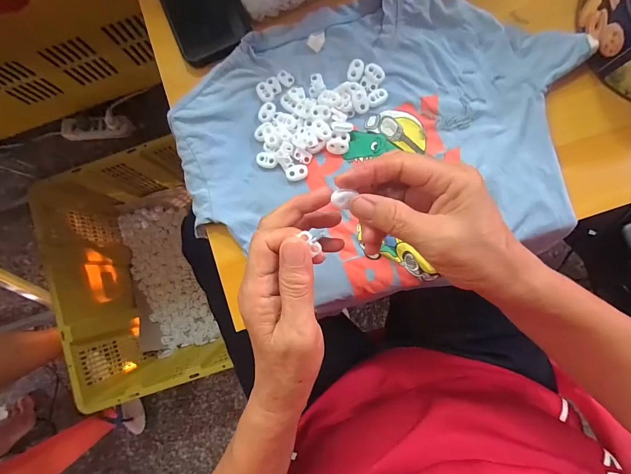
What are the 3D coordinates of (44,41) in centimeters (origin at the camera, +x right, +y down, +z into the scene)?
(-55.8, -40.2, 66.9)

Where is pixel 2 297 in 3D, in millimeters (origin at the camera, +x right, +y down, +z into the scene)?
(-885, 170, 922)

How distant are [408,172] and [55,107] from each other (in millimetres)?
1026

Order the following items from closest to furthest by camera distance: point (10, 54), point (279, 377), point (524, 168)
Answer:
point (279, 377) < point (524, 168) < point (10, 54)

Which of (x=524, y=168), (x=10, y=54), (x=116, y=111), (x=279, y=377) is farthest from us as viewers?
(x=116, y=111)

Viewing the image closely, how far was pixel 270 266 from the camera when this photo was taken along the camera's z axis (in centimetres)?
21.3

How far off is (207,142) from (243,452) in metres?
0.286

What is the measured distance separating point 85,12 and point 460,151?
2.524ft

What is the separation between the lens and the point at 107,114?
877 mm

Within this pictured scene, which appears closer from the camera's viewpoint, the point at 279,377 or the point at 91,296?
the point at 279,377

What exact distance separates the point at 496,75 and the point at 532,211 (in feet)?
0.469

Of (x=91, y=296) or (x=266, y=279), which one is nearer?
(x=266, y=279)

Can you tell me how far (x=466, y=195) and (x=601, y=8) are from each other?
266mm

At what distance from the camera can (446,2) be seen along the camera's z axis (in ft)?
1.086

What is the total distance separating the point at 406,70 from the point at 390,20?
0.056 m

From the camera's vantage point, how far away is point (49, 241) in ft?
2.165

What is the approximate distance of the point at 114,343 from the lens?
744mm

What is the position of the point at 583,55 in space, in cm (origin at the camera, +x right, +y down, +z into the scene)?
(25.9, -17.5, 31.1)

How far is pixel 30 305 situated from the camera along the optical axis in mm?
909

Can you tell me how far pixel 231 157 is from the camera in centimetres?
34.3

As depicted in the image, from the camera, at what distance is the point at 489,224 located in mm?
205

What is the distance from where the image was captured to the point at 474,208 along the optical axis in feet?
0.671

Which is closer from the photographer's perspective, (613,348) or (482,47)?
(613,348)
